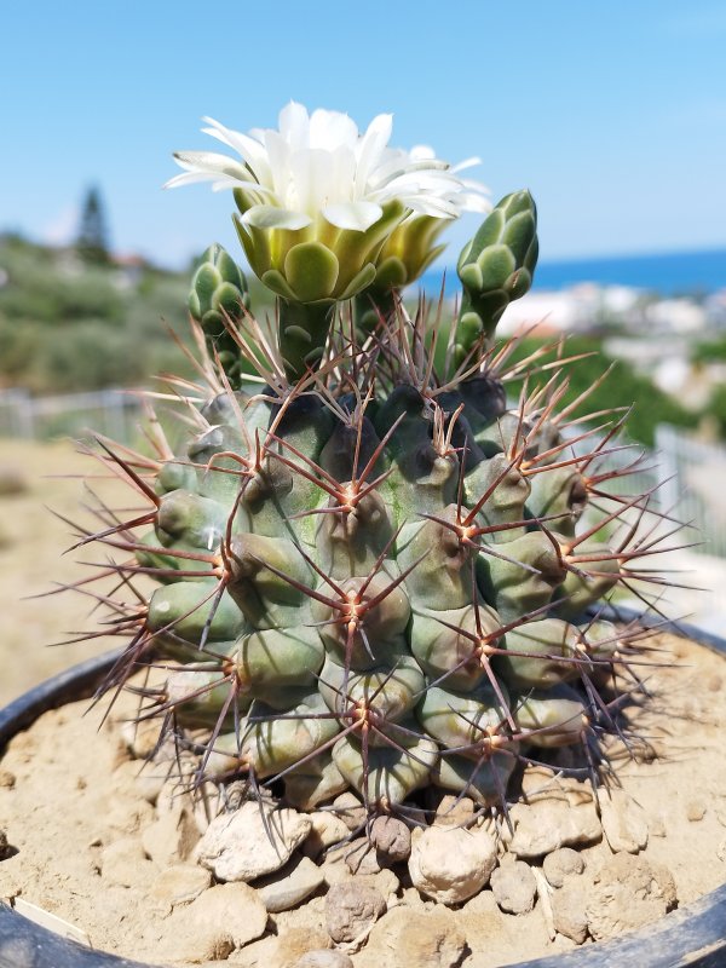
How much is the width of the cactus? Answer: 3.8 in.
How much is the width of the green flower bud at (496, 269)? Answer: 0.5 in.
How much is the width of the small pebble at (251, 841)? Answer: 0.5 in.
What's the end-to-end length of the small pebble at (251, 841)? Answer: 0.8 in.
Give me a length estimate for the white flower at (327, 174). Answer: 2.0 in.
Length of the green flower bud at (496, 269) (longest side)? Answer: 1.3 in.
